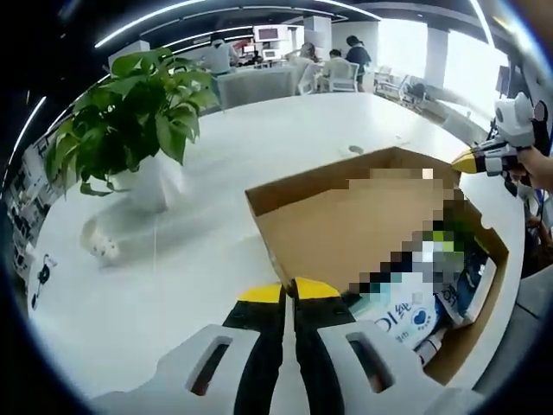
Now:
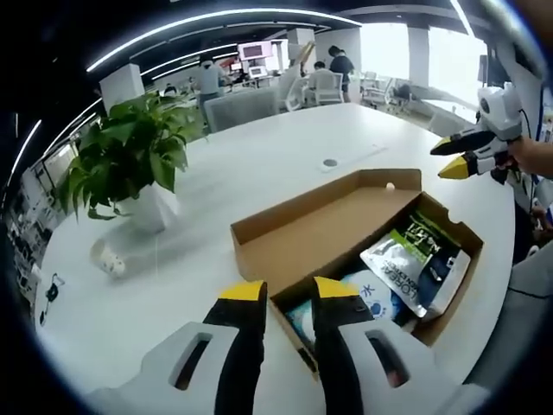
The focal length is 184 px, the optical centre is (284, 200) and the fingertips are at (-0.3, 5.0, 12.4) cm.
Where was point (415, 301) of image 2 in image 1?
[454, 308]
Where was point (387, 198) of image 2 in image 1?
[419, 187]
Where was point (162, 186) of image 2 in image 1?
[169, 155]
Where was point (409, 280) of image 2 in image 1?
[450, 286]
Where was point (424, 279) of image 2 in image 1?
[462, 286]
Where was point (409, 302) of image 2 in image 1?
[450, 309]
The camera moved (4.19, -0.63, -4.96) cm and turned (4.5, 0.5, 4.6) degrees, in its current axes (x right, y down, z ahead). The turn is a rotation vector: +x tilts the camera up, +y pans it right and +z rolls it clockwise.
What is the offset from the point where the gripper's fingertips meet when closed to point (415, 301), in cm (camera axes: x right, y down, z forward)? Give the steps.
Same point in image 1: (454, 308)
Lens distortion: too large to triangulate
Estimated depth ~ 14.8 cm
Right of the camera ~ 15.2 cm
Down from the camera ~ 11.6 cm
From the fingertips = (right, down, depth) - fingertips = (15.2, 11.6, 14.8) - (-0.3, 5.0, 12.4) = (15.5, 6.6, 2.4) cm
Between the fingers? no
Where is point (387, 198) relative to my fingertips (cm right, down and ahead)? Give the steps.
Same point in image 1: (419, 187)
Lens distortion: too large to triangulate
Estimated depth ~ 28.5 cm
Right of the camera ~ 18.0 cm
Down from the camera ~ -0.4 cm
From the fingertips = (right, down, depth) - fingertips = (18.0, -0.4, 28.5) - (-0.3, 5.0, 12.4) = (18.3, -5.4, 16.1) cm
Between the fingers? no
